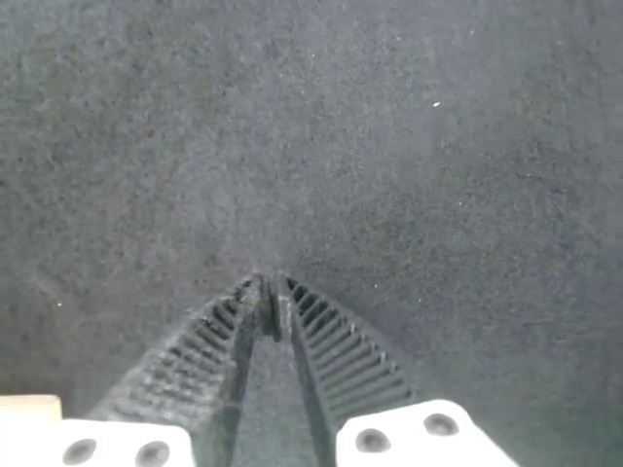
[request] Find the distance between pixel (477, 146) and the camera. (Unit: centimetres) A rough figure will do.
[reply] Close to 14 centimetres.
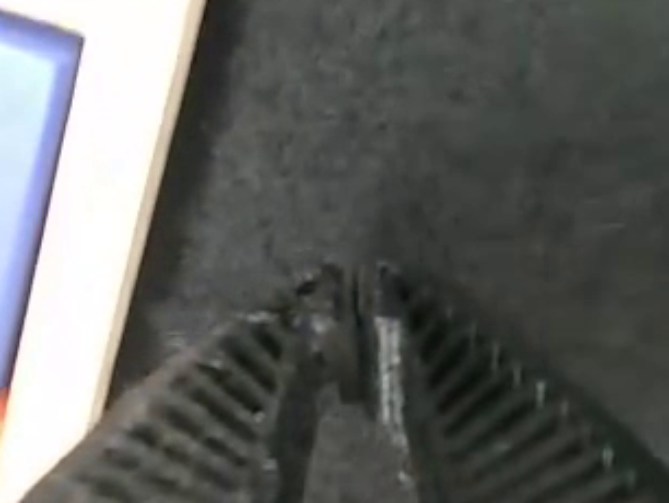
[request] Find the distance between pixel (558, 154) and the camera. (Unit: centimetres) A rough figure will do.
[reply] Close to 11 centimetres.
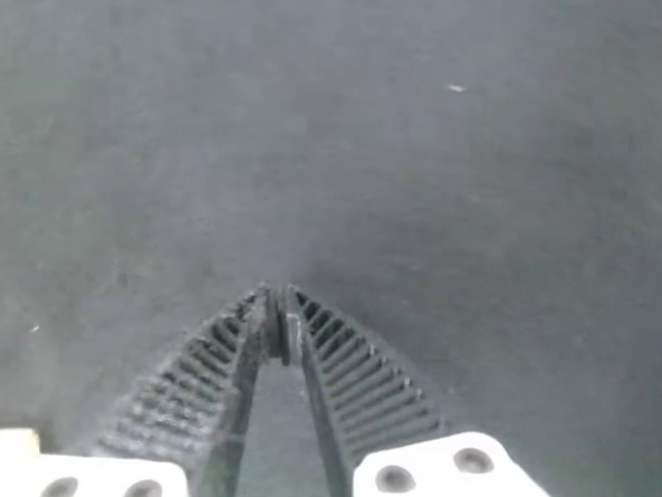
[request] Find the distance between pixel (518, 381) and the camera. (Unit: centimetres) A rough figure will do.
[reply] Close to 14 centimetres.
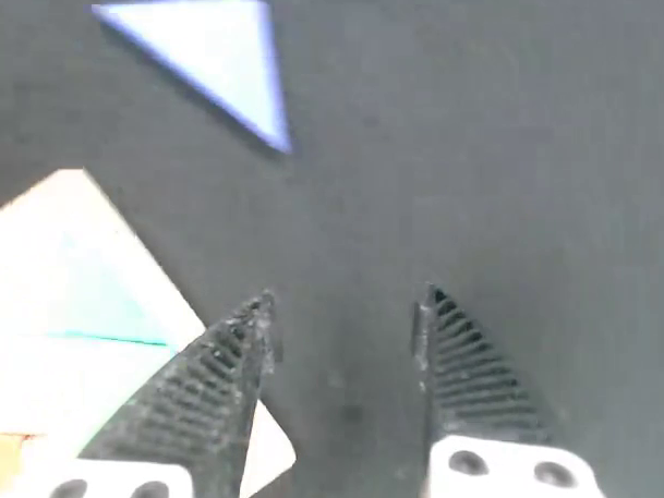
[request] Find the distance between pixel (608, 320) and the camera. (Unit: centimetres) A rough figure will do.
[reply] Close to 22 centimetres.
